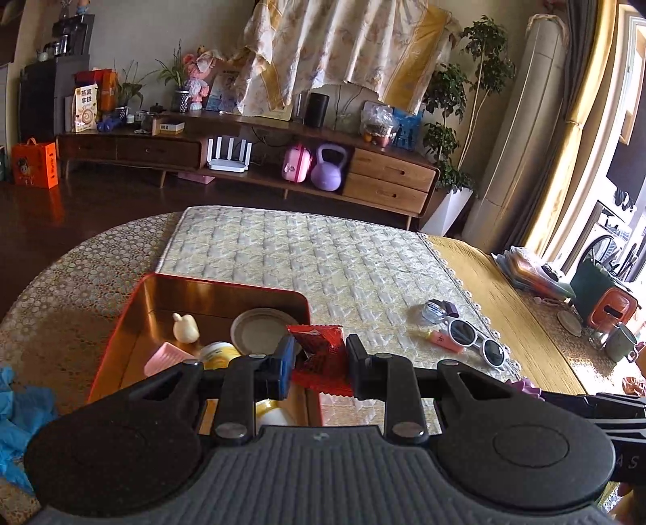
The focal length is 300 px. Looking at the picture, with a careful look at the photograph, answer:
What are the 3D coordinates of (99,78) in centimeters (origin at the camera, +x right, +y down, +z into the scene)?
(-150.5, -130.6, 133.2)

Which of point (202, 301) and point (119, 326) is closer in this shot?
point (119, 326)

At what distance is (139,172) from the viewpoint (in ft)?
5.713

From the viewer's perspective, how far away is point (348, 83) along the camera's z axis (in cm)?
153.8

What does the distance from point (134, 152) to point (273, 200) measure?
3.068 feet

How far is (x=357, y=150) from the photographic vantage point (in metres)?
1.550

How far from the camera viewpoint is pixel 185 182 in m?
1.774

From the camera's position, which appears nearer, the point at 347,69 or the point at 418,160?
the point at 347,69

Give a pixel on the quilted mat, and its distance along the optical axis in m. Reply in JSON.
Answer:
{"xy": [323, 258], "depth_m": 0.509}

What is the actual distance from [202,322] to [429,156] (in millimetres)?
1845

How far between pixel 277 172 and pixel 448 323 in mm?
1561

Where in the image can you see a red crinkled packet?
(321, 357)

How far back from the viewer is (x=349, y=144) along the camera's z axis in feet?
5.097

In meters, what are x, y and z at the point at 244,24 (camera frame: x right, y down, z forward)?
(-0.452, -1.461, 1.329)

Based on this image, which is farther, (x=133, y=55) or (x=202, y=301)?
(x=133, y=55)

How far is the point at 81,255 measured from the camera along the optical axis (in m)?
0.369

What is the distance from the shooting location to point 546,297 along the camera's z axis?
1.956 feet

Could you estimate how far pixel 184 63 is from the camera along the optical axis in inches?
55.87

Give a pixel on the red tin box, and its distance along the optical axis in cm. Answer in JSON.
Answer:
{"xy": [121, 323], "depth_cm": 23.0}

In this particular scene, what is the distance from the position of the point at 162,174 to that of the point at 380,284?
166.0cm
